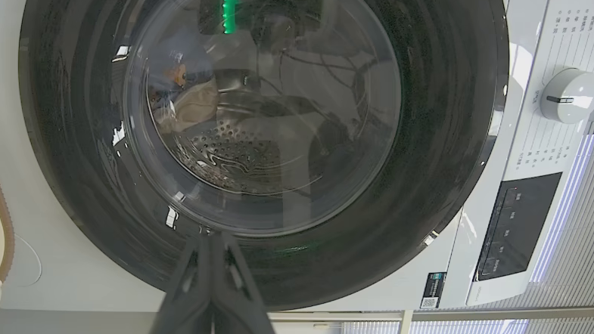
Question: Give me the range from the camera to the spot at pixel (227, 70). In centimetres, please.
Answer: about 37.3 cm

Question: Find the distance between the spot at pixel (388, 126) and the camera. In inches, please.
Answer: about 15.3 in

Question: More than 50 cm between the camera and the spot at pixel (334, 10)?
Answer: no

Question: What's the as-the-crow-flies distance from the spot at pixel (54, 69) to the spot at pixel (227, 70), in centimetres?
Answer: about 16.4 cm

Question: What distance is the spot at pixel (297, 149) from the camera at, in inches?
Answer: about 16.0 in

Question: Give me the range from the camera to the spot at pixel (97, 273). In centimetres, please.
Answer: about 44.4 cm

